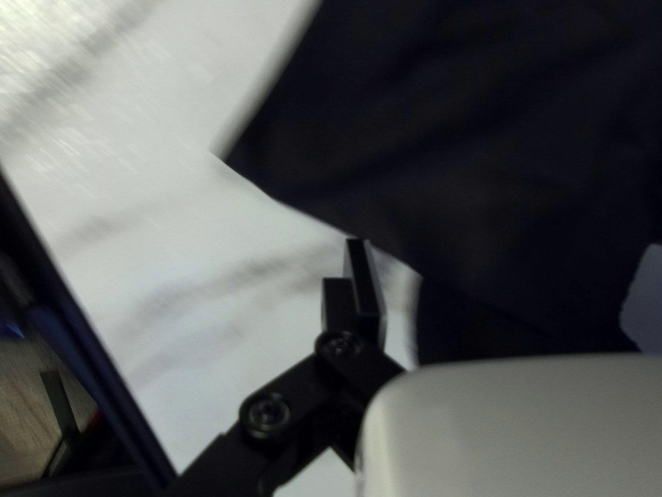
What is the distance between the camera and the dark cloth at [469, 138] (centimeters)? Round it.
23 cm
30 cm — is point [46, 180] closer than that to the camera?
yes
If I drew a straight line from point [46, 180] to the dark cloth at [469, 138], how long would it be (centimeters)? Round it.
20 cm
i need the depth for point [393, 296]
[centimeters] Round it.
28 cm
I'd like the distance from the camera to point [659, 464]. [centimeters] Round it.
6 cm
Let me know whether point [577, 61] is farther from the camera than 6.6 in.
yes
